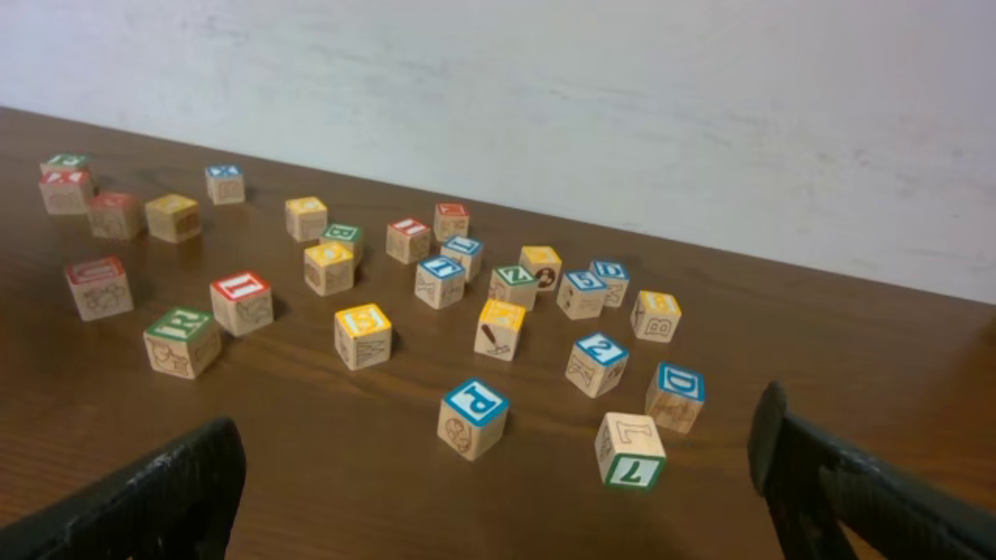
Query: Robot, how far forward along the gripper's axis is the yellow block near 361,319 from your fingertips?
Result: 22.9 cm
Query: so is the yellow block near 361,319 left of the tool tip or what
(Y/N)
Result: Y
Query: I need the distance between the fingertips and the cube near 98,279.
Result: 36.3 cm
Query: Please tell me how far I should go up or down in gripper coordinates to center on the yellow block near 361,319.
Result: down: 9.8 cm
